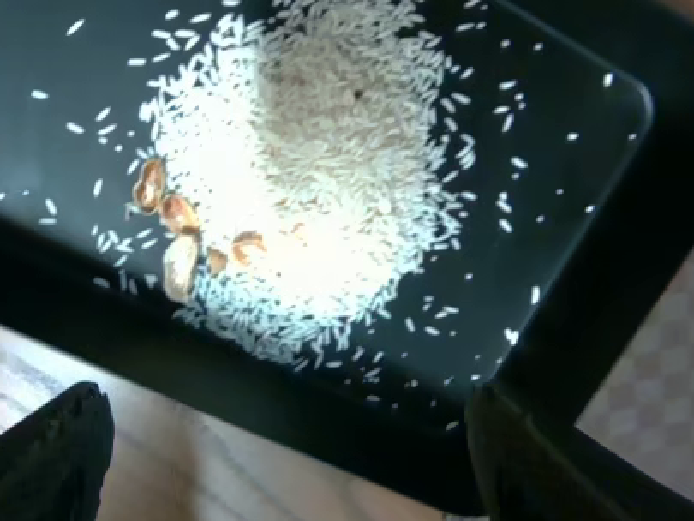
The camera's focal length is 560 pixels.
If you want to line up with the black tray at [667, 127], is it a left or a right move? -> Right
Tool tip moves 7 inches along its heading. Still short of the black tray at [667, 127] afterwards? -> No
